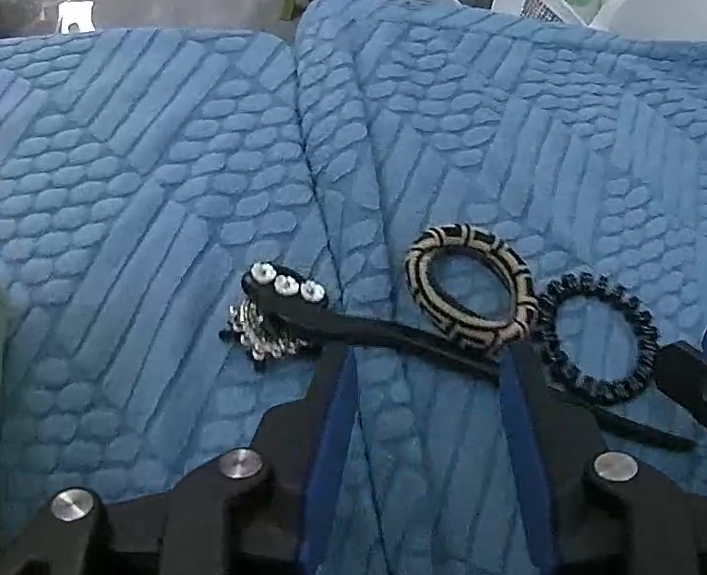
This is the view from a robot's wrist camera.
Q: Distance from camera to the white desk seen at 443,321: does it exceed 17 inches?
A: I don't see a white desk.
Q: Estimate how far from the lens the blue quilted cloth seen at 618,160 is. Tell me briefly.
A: I'd say 9.6 inches.
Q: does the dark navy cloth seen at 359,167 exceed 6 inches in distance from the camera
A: There isn't a dark navy cloth in this view.
